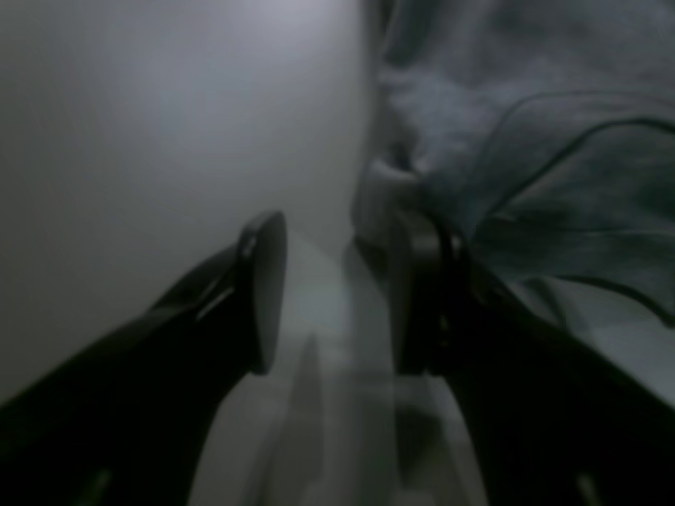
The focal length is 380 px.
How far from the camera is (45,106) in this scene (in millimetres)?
156

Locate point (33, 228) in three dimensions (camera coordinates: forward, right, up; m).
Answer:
(0.147, -0.115, 0.009)

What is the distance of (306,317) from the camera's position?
15.6cm

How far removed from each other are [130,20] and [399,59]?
0.120 m

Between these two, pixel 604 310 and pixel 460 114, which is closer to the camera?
pixel 460 114

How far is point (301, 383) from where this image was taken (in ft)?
0.498

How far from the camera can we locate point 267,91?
0.563 feet

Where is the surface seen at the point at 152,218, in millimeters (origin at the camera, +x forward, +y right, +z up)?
(154, -73, 14)

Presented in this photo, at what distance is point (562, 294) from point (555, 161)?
7.9 centimetres

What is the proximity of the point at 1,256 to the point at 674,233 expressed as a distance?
254mm

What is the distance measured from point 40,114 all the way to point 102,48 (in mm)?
38

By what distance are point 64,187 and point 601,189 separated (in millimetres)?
198

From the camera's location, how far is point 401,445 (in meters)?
0.154

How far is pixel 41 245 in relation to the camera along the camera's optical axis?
147 mm

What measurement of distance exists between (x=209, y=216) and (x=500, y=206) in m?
0.111

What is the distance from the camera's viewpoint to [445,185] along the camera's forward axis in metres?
0.119

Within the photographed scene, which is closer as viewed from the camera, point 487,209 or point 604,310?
point 487,209

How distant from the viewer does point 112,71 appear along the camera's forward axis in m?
0.163

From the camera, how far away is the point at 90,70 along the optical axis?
161 millimetres

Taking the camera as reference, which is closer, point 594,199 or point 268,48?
point 594,199

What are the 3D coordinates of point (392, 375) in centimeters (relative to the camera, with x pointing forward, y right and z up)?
(15.8, 2.3, -5.1)
